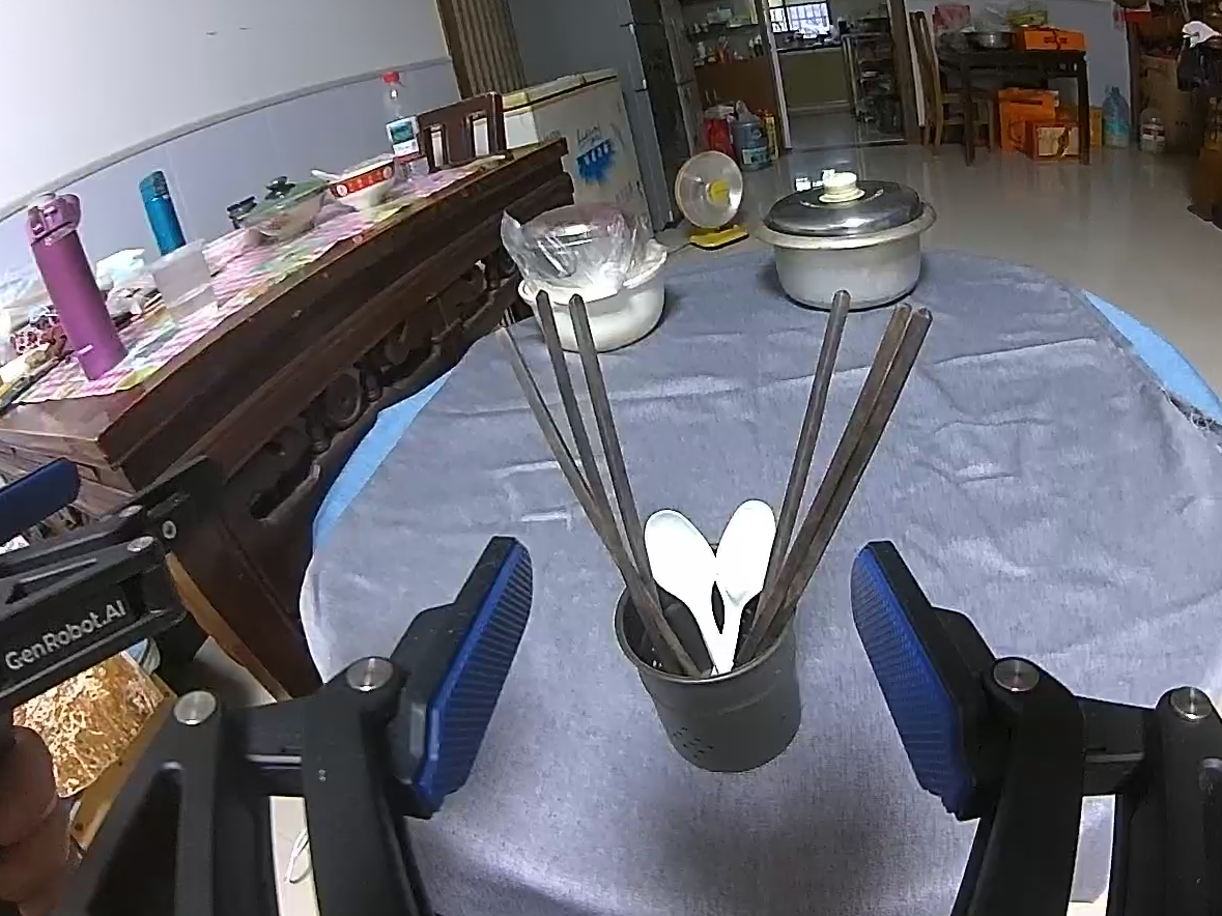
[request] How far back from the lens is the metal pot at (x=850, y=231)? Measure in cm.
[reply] 66.5 centimeters, roughly.
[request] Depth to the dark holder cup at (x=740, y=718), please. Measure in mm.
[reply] About 253 millimeters from the camera.
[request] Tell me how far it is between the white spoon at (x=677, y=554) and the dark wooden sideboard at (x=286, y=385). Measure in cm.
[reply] Roughly 47.4 centimeters.
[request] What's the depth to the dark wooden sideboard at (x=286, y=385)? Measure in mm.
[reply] Estimated at 542 millimeters.
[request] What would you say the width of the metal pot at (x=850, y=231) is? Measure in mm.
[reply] 189 millimeters or so.
